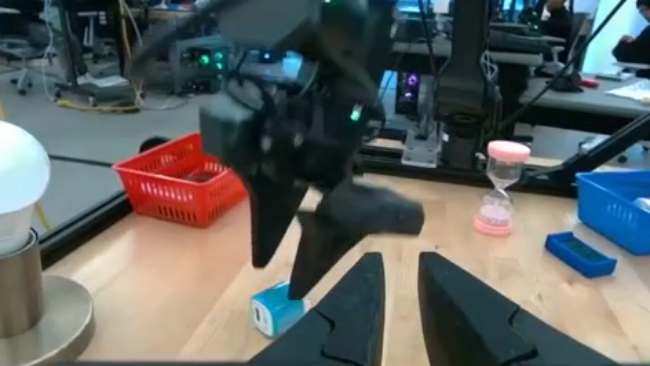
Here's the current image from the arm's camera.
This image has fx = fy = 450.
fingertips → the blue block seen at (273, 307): 22.5 cm
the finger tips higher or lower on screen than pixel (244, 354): higher
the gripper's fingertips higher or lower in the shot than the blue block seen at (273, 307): higher
